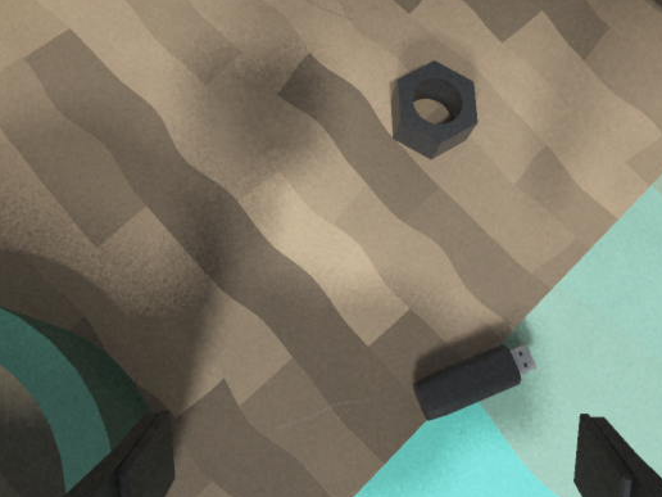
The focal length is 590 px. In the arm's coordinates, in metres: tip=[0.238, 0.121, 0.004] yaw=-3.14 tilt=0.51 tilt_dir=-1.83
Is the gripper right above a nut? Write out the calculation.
Nut: pixel (443, 93)
Spot straight below the gripper: (346, 433)
Gap right in the picture ~ 0.030 m
Gap up in the picture ~ 0.111 m
Picture right, in the arm's axes = (cos(yaw), sin(yaw)) = (cos(-3.14), sin(-3.14)) = (-1.000, -0.002)
Picture up, in the arm's axes = (-sin(yaw), cos(yaw)) = (0.002, -1.000)
Move = gap right * picture right + gap up * picture up = 0.030 * (-1.000, -0.002) + 0.111 * (0.002, -1.000) = (-0.030, -0.111) m
Goal = tip + move = (0.238, 0.121) + (-0.030, -0.111) = (0.208, 0.010) m
Length of the move = sqrt((-0.030)**2 + (-0.111)**2) = 0.115 m
Lined up (within 0.02 m)? 0.115 >= 0.02, so no
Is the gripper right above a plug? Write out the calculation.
Plug: pixel (472, 380)
Spot straight below the gripper: (346, 433)
Gap right in the picture ~ 0.037 m
Gap up in the picture ~ 0.016 m
Picture right, in the arm's axes = (cos(yaw), sin(yaw)) = (cos(-3.14), sin(-3.14)) = (-1.000, -0.002)
Picture up, in the arm's axes = (-sin(yaw), cos(yaw)) = (0.002, -1.000)
Move = gap right * picture right + gap up * picture up = 0.037 * (-1.000, -0.002) + 0.016 * (0.002, -1.000) = (-0.037, -0.016) m
Goal = tip + move = (0.238, 0.121) + (-0.037, -0.016) = (0.201, 0.105) m
Length of the move = sqrt((-0.037)**2 + (-0.016)**2) = 0.040 m
Lined up (within 0.02 m)? 0.040 >= 0.02, so no
